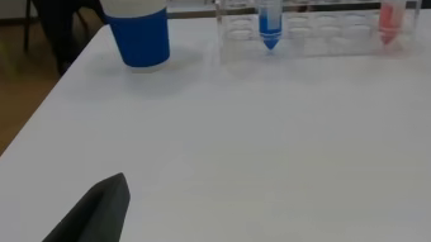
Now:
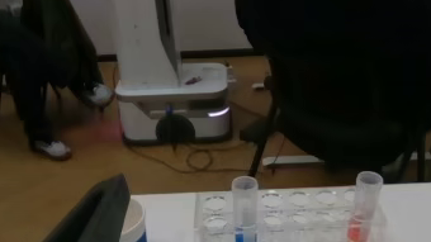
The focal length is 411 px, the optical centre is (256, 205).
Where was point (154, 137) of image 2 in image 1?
hidden
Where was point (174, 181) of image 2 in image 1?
hidden
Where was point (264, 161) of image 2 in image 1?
hidden
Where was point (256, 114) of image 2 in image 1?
hidden
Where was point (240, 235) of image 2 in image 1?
[264, 15]
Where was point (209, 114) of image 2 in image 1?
hidden
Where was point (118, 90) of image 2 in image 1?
hidden
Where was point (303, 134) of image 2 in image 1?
hidden
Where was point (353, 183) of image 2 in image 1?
hidden
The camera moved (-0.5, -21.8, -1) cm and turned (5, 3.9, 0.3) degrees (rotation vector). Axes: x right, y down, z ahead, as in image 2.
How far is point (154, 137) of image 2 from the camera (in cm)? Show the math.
Match in image 1: hidden, so can't triangulate
Depth by eye ~ 215.0 cm
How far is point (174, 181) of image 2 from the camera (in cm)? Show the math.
Match in image 1: hidden, so can't triangulate
Depth by eye ~ 191.5 cm
